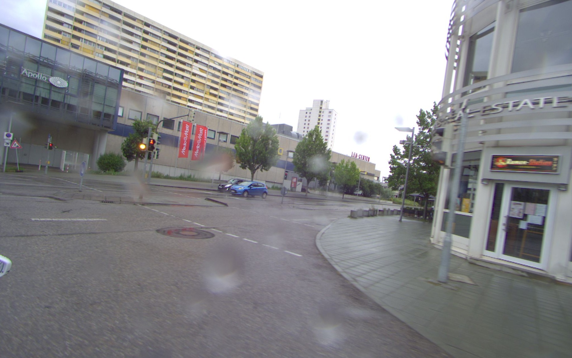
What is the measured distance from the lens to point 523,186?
26.3 ft

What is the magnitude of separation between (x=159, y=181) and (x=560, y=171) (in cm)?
3105

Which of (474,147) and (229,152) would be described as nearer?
(474,147)

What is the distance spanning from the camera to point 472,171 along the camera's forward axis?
43.8ft

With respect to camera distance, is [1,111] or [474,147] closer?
[474,147]

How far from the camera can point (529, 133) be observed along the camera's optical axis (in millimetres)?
7538

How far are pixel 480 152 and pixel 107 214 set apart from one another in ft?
37.7

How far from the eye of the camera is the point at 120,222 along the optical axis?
307 inches

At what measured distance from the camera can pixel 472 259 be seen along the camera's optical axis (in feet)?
27.4

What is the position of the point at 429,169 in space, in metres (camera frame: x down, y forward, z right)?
(-1.44, 24.67, 11.96)

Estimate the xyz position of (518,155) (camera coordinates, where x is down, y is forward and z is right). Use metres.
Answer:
(-0.82, 7.90, 6.22)

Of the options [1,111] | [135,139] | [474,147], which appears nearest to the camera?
[474,147]

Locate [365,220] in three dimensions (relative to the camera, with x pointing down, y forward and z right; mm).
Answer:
(1915, 17700, 4740)

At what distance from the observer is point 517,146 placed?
8192mm

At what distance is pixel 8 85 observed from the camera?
90.4 feet

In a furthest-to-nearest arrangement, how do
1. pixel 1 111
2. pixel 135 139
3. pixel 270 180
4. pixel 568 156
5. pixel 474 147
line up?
pixel 270 180 → pixel 135 139 → pixel 1 111 → pixel 474 147 → pixel 568 156

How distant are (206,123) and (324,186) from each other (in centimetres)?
2623

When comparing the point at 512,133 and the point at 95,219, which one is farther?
the point at 512,133

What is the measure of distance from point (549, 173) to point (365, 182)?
63057 millimetres

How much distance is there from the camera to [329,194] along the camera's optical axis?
201 feet

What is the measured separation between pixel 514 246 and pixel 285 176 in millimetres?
54111

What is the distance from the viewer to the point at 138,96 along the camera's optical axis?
4244 cm

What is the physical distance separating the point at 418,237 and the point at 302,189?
4720 centimetres
